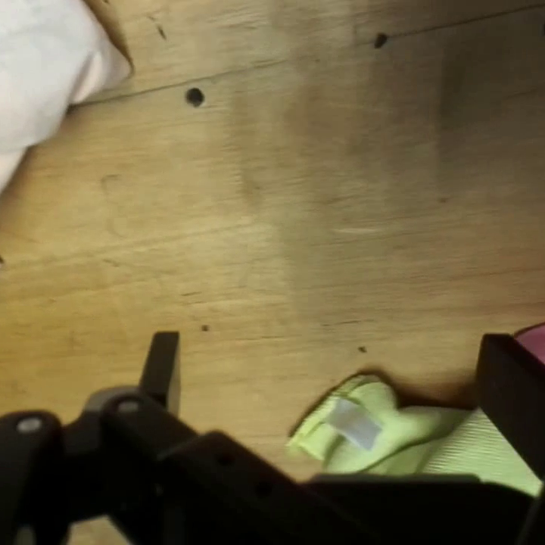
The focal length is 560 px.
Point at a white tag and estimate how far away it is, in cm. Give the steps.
Location: (349, 418)
Edge pixels: (332, 410), (377, 436)
Size in pixels = sqrt((377 - 332)^2 + (436 - 410)^2) = 52 px
True size: about 2.8 cm
Distance = focal length * true size / size in pixels = 560 * 2.8 / 52 = 30.2 cm
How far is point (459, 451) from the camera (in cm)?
28.0
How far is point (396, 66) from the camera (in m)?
0.247
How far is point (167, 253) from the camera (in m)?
0.315
